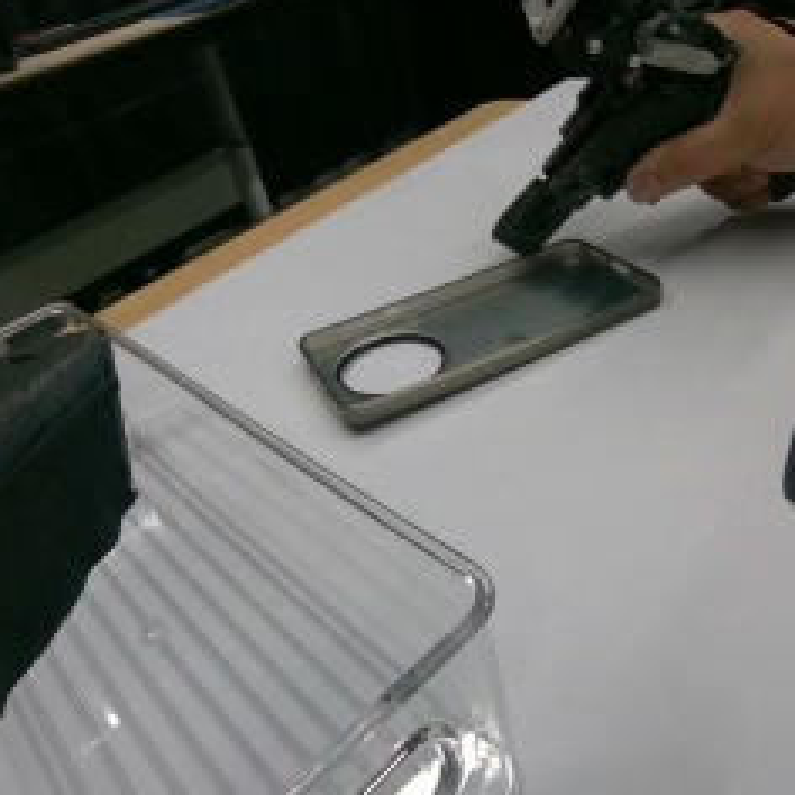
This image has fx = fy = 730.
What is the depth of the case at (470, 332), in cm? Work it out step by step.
True size ≈ 17.0 cm
Edges: (321, 387), (644, 270)
Apparent size = √((644 − 321)² + (387 − 270)²) = 344 px
Distance = focal length × true size ÷ apparent size = 730 × 17.0 ÷ 344 = 36.1 cm
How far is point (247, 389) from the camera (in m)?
0.368
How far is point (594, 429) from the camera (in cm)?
28.7
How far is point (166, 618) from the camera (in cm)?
25.3
